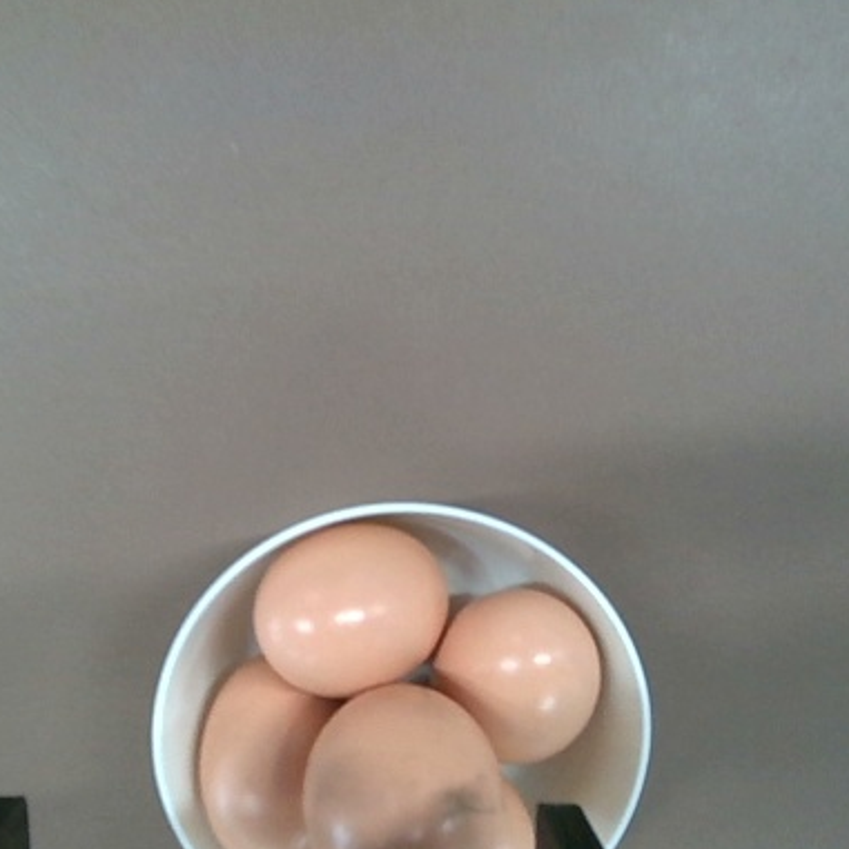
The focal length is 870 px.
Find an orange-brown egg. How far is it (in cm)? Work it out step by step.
Position in the image: (402, 769)
Edges: (303, 794), (499, 803)
Apparent size = sqrt((499 - 303)^2 + (803 - 794)^2) = 196 px
Actual size ≈ 4.1 cm
Depth = focal length * actual size / apparent size = 870 * 4.1 / 196 = 18.2 cm
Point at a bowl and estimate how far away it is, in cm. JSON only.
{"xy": [486, 553], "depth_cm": 22.9}
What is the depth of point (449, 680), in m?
0.209
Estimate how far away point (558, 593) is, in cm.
22.2
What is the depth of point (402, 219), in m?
0.227
